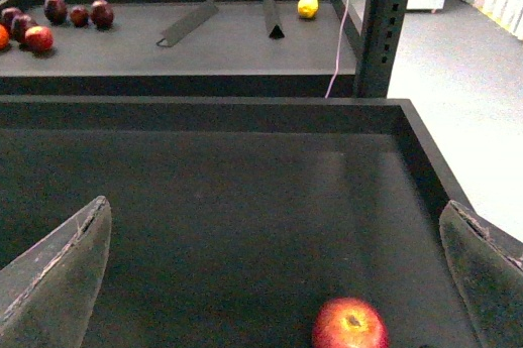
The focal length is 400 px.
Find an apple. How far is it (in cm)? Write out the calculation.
Location: (350, 332)
Opposite edges: (313, 329), (386, 329)
Size in pixels = 386 - 313 = 73 px
Actual size ≈ 7.6 cm
Depth = focal length · actual size / size in pixels = 400 · 7.6 / 73 = 41.6 cm
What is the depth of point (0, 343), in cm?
6.1
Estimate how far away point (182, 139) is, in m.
0.808
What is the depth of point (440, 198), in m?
0.597
